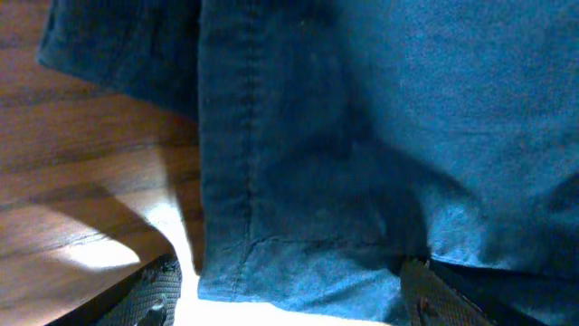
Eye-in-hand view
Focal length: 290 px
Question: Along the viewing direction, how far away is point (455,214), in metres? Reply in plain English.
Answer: 0.093 m.

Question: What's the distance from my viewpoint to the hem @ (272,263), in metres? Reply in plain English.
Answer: About 0.091 m.

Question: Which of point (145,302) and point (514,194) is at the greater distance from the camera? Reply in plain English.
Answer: point (514,194)

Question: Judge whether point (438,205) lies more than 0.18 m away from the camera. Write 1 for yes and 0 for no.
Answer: 0

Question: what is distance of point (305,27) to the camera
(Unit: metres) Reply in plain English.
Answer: About 0.073 m.

